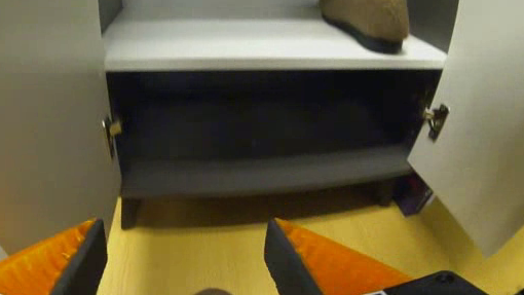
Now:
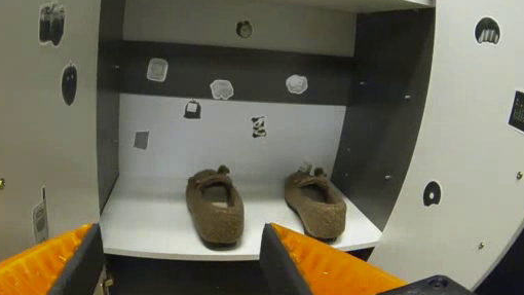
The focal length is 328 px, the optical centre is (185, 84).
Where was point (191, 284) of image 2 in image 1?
[219, 138]
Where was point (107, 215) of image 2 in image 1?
[114, 39]
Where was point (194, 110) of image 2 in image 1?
out of view
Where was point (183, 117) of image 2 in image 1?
out of view
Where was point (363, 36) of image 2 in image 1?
out of view
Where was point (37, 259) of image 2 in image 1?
on the gripper
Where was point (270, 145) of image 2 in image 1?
out of view
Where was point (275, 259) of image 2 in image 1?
on the gripper
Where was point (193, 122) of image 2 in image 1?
out of view
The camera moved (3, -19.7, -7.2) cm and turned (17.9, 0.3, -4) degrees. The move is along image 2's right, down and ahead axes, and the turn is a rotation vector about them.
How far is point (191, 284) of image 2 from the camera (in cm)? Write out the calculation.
Same point in image 1: (219, 138)
Lens distortion: too large to triangulate
Depth by eye ≈ 52.7 cm
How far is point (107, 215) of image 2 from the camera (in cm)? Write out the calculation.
Same point in image 1: (114, 39)
Lens distortion: too large to triangulate
Depth by eye ≈ 50.4 cm
